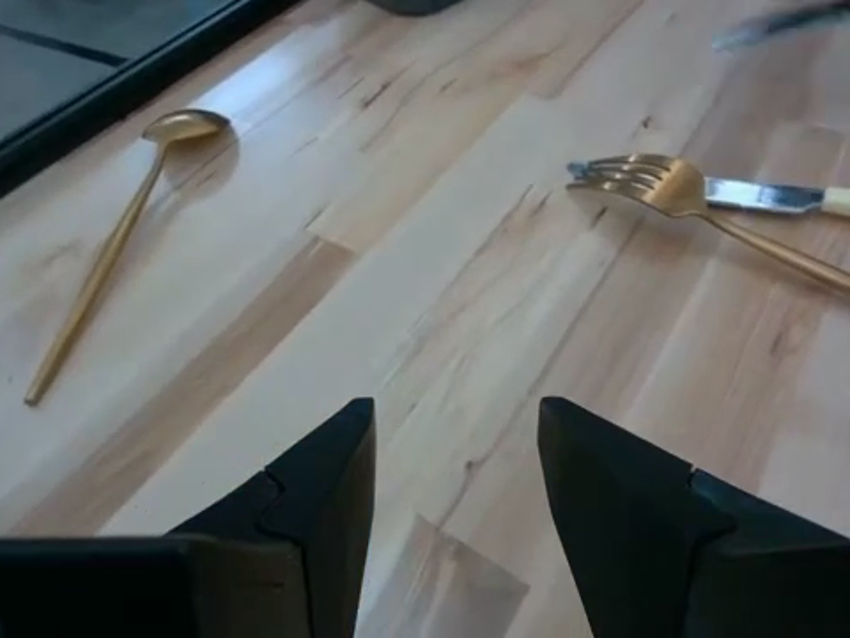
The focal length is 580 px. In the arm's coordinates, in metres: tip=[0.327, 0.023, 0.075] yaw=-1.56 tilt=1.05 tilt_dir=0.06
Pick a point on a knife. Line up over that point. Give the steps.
Knife: pixel (769, 197)
Where the gripper would land: (468, 566)
Gap right in the picture ≈ 0.141 m
Gap up in the picture ≈ 0.144 m
Picture right, in the arm's axes = (cos(yaw), sin(yaw)) = (cos(-1.56), sin(-1.56)) = (0.011, -1.000)
Picture up, in the arm's axes = (-sin(yaw), cos(yaw)) = (1.000, 0.011)
Move = gap right * picture right + gap up * picture up = 0.141 * (0.011, -1.000) + 0.144 * (1.000, 0.011) = (0.146, -0.139) m
Target = tip + move = (0.327, 0.023) + (0.146, -0.139) = (0.473, -0.116) m
Distance to move = sqrt(0.146^2 + (-0.139)^2) = 0.202 m
Already lined up (within 0.02 m)? 0.202 >= 0.02, so no
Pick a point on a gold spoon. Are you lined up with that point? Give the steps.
Gold spoon: pixel (114, 247)
Where the gripper would land: (468, 566)
Gap right in the picture ≈ -0.167 m
Gap up in the picture ≈ 0.161 m
Picture right, in the arm's axes = (cos(yaw), sin(yaw)) = (cos(-1.56), sin(-1.56)) = (0.011, -1.000)
Picture up, in the arm's axes = (-sin(yaw), cos(yaw)) = (1.000, 0.011)
Move = gap right * picture right + gap up * picture up = -0.167 * (0.011, -1.000) + 0.161 * (1.000, 0.011) = (0.159, 0.169) m
Target = tip + move = (0.327, 0.023) + (0.159, 0.169) = (0.486, 0.192) m
Distance to move = sqrt(0.159^2 + 0.169^2) = 0.232 m
Lined up (within 0.02 m)? 0.232 >= 0.02, so no
